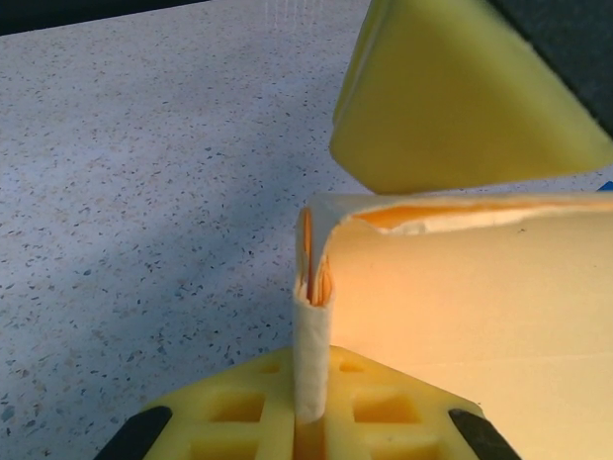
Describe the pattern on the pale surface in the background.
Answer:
scattered dark and brownish speckles
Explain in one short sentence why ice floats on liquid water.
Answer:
Ice floats because it is less dense than liquid water.
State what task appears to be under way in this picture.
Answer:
A gripper seems to be grasping or folding the edge of a paper or cardboard item.
Estimate how far the spot at pixel (154, 90) lies from the paper box at (472, 297) in the physical scene. In centimeters, please. Roughly is fine. Just the number.
Answer:
29
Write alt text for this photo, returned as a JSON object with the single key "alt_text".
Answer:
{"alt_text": "Close-up of yellow gripper fingers at the folded edge of a cream-colored paper or cardboard item above a speckled surface."}
